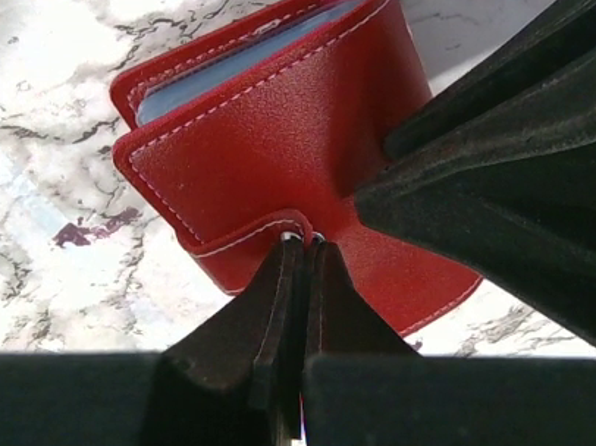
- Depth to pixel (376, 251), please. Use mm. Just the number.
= 162
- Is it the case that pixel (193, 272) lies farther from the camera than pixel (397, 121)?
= Yes
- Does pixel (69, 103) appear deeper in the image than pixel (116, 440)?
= Yes
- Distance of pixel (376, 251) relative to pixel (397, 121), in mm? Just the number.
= 39
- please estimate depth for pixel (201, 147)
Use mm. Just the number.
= 130
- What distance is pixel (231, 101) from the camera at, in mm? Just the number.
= 125
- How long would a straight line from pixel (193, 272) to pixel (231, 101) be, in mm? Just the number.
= 77
